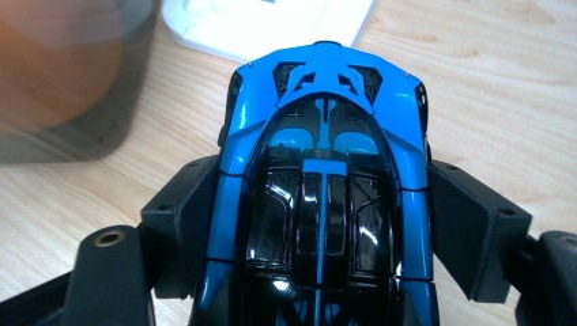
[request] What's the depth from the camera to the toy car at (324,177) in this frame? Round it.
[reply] Around 0.08 m
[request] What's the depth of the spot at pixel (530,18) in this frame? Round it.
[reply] Around 0.24 m
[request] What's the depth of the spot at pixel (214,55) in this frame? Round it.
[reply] Around 0.24 m
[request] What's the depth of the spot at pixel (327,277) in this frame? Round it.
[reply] Around 0.07 m
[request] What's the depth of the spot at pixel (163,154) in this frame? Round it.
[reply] Around 0.21 m
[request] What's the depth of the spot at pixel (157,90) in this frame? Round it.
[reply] Around 0.23 m
